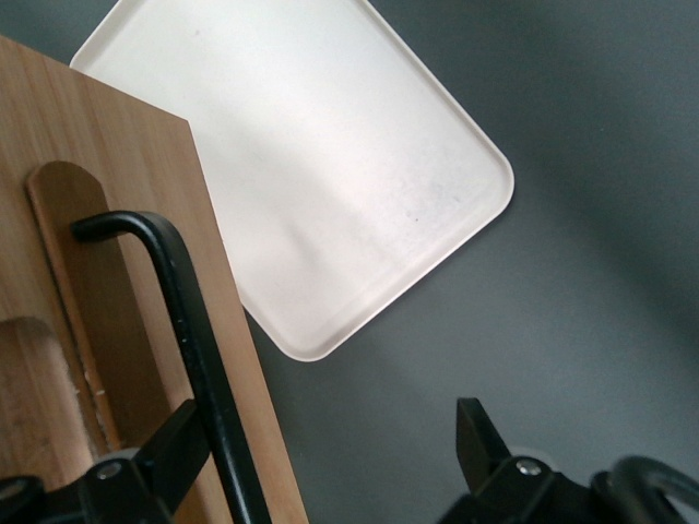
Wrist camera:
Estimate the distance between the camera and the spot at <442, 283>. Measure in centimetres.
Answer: 38.6 cm
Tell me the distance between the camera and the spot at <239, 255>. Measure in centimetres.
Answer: 41.4 cm
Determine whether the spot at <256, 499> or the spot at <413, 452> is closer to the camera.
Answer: The spot at <256, 499>
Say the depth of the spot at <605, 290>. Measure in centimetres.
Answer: 36.2 cm
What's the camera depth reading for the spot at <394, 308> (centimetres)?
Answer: 39.7 cm
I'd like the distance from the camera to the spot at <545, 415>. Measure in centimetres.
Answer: 38.5 cm
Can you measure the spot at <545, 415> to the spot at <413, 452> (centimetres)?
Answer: 12.9 cm
